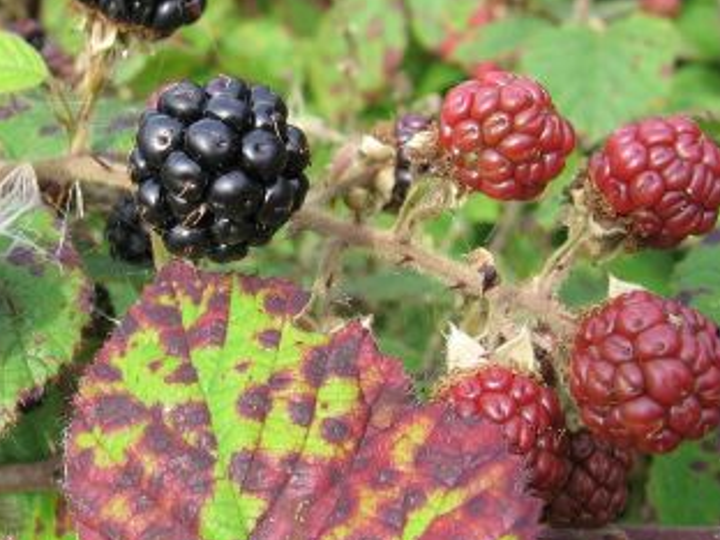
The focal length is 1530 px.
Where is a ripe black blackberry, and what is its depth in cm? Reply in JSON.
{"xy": [218, 167], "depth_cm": 16.0}
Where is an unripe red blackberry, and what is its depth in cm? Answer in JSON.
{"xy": [649, 372], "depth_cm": 15.2}
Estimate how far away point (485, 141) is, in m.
0.167
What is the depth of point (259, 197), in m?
0.162
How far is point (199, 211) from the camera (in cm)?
16.2
